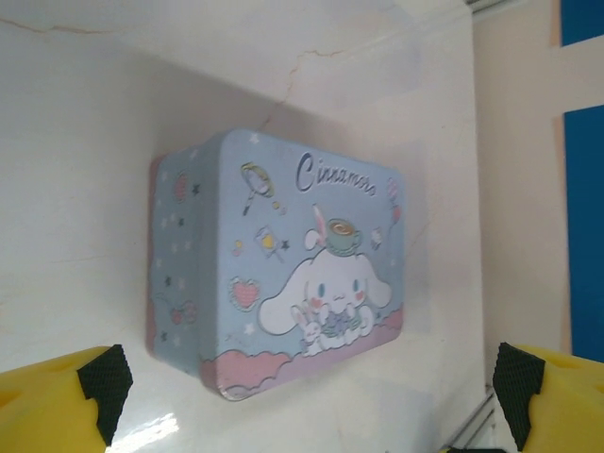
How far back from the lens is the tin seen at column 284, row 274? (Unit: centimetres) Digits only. 19.5
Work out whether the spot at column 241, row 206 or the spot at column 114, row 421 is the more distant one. spot at column 241, row 206
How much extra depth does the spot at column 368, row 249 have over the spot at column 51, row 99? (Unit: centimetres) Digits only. 7.1
